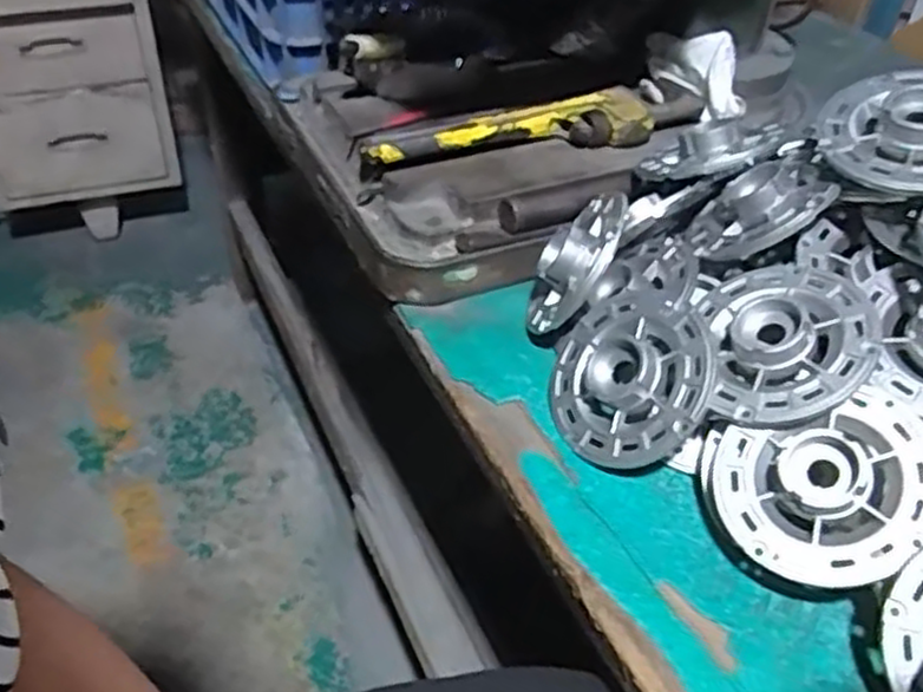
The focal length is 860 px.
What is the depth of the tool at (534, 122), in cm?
68.0
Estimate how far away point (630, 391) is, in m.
0.512
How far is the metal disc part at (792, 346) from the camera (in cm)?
49.9
